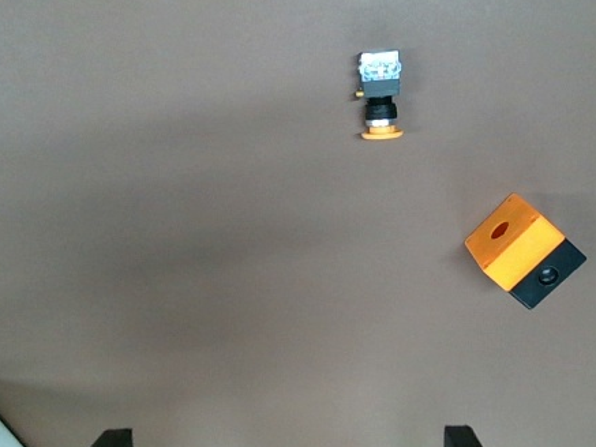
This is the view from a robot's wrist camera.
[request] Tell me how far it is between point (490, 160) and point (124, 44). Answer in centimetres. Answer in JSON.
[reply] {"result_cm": 35.9}
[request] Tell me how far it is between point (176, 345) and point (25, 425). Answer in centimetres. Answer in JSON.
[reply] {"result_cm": 22.5}
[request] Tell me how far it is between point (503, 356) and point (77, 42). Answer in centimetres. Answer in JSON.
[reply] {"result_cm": 54.3}
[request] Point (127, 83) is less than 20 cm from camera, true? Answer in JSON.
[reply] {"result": false}
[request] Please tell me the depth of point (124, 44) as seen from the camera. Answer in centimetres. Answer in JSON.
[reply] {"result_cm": 48.9}
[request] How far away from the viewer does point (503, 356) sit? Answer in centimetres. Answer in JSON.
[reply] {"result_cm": 58.2}
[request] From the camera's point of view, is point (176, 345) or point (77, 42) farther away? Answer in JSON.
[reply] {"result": "point (176, 345)"}
